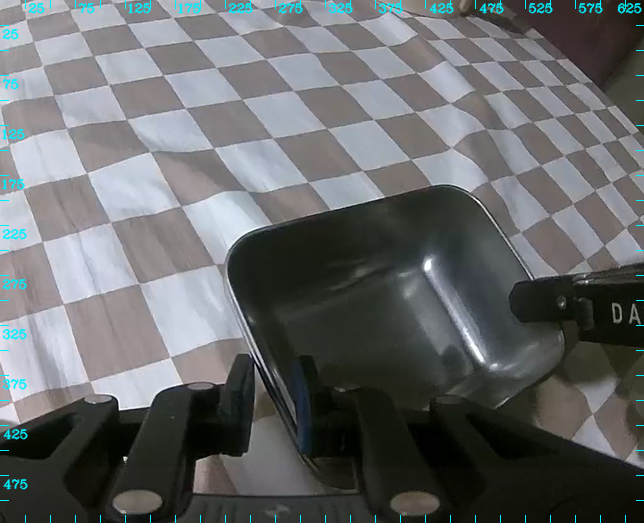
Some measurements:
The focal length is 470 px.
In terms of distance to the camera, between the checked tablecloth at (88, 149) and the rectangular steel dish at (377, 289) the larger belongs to the checked tablecloth.
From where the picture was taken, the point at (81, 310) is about 7.9 inches away.
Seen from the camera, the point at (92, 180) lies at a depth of 9.4 inches.
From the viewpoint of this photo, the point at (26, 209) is 8.6 inches away.
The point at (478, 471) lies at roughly 2.7 inches from the camera.
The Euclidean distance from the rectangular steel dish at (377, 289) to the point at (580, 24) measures 77.5 inches.
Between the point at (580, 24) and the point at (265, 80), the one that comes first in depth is the point at (265, 80).
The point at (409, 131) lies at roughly 12.7 inches from the camera.
